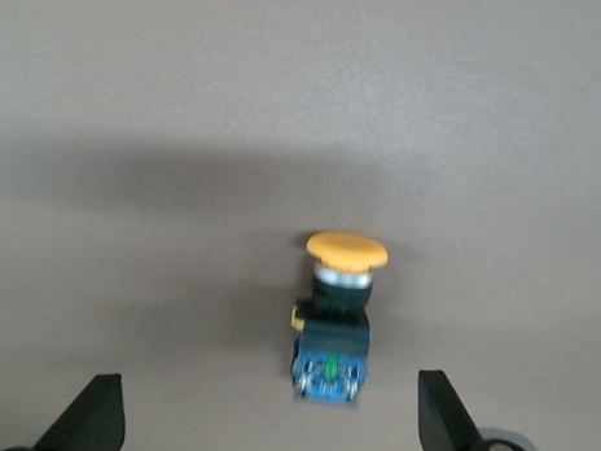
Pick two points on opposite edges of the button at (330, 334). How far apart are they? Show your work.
Physical span: about 8.0 cm
Edges: (318, 400), (349, 234)
Apparent span = sqrt((349 - 318)^2 + (400 - 234)^2) = 169 px
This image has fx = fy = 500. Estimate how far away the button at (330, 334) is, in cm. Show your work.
Distance from the camera = focal length * physical span / apparent span = 500 * 8.0 / 169 = 23.7 cm
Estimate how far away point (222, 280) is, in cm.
25.9
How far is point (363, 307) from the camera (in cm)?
25.0
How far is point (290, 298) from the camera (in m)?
0.260
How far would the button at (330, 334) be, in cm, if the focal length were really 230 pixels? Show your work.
Distance from the camera = focal length * physical span / apparent span = 230 * 8.0 / 169 = 10.9 cm
